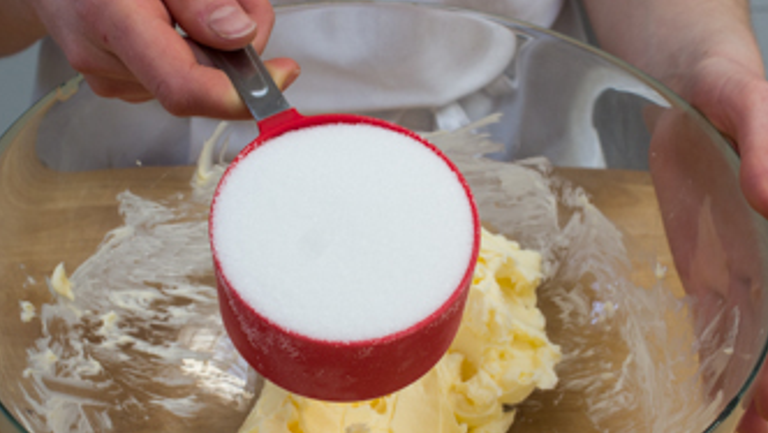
The estimated depth of the red measuring cup from the camera is 45.8 centimeters.
The range from the camera to the white sugar is 47.8 centimeters.
Measured in 3D, the distance from the red measuring cup near 297,343 to the white sugar near 343,230 is 4.5 centimeters.
Comparing how far the point at 399,348 and the point at 146,265 are from the camera, the farther is the point at 146,265.
Of the point at 426,316 and the point at 577,96, nearest the camera position is the point at 426,316.
